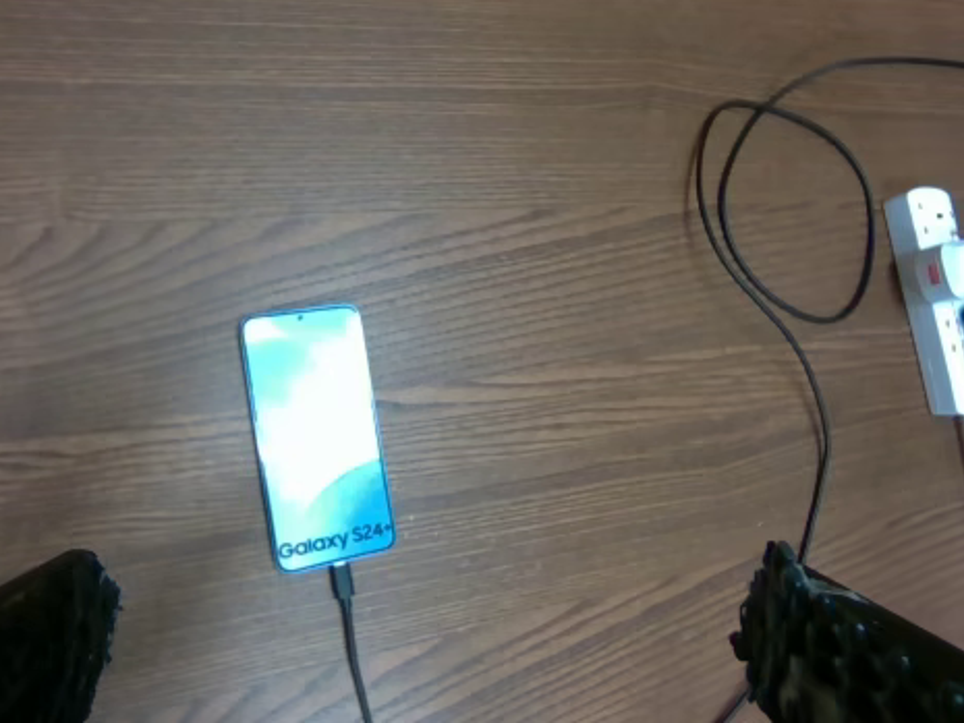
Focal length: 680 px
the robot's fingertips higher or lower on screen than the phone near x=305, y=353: lower
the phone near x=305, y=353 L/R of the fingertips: left
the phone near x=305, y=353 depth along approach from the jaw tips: 30.9 centimeters
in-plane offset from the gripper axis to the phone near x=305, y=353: 8.4 centimeters to the left, then 11.5 centimeters down
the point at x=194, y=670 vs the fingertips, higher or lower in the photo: lower
